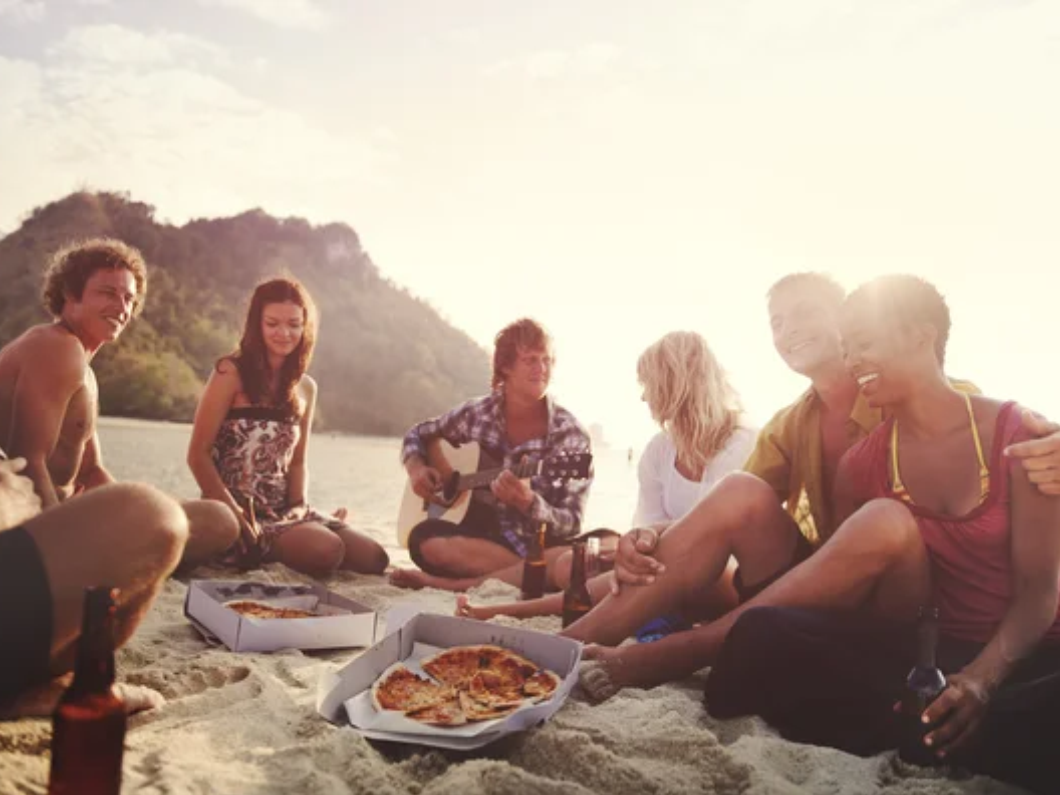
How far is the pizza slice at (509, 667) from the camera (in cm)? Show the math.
Edge pixels: (481, 654), (536, 675)
Real size ≈ 19.5 cm
Size in pixels = √((536 − 481)² + (675 − 654)²) = 59 px
Focal length ≈ 820 px
Depth = focal length × real size ÷ size in pixels = 820 × 19.5 ÷ 59 = 271.0 cm
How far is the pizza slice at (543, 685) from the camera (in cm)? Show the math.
Edge pixels: (522, 684), (558, 684)
Real size ≈ 11.2 cm
Size in pixels = 558 − 522 = 36 px
Depth = focal length × real size ÷ size in pixels = 820 × 11.2 ÷ 36 = 255.1 cm
